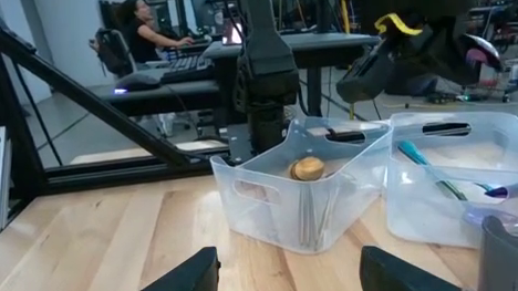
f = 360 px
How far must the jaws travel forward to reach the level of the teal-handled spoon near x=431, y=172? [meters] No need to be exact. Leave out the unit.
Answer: 0.20
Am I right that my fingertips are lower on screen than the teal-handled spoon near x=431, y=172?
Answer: yes
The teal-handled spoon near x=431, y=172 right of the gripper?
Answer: yes
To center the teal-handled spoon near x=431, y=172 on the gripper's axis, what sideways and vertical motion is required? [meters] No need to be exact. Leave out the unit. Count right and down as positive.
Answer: (0.13, 0.03)
